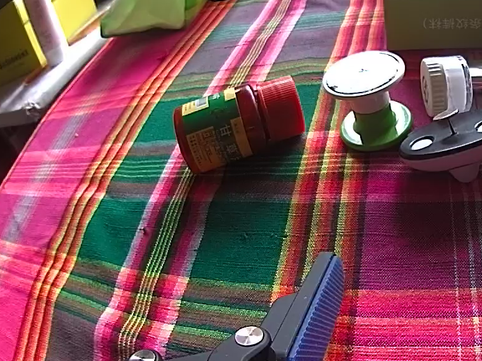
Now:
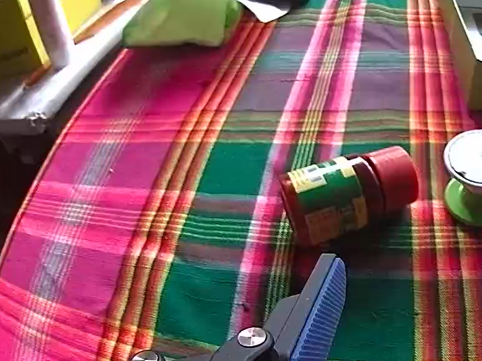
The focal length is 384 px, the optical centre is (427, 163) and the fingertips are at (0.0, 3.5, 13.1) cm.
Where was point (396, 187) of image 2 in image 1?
[276, 111]
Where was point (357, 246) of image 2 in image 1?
[245, 174]
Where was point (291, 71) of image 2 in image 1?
[235, 39]
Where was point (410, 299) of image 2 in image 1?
[283, 221]
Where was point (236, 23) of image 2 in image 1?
[198, 7]
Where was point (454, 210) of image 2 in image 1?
[346, 137]
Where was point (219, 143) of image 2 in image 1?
[161, 102]
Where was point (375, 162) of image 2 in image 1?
[258, 89]
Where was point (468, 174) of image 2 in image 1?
[339, 88]
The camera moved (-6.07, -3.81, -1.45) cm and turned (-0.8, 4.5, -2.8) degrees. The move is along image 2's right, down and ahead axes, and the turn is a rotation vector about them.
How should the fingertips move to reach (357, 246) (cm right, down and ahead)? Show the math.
In image 1: (245, 174)
Lens distortion: too large to triangulate
Estimated depth: about 16.4 cm
Right of the camera: about -3.1 cm
Down from the camera: about 3.7 cm
From the fingertips = (right, down, depth) - fingertips = (-3.1, 3.7, 16.4) - (0.0, 3.5, 13.1) = (-3.1, 0.2, 3.3) cm
Would closing now pinch that exact spot? no
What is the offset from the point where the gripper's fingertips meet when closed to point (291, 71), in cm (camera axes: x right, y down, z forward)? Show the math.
In image 1: (235, 39)
Lens distortion: too large to triangulate
Estimated depth: about 24.6 cm
Right of the camera: about -9.4 cm
Down from the camera: about -6.3 cm
From the fingertips = (right, down, depth) - fingertips = (-9.4, -6.3, 24.6) - (0.0, 3.5, 13.1) = (-9.4, -9.8, 11.5) cm
Would closing now pinch that exact spot? no
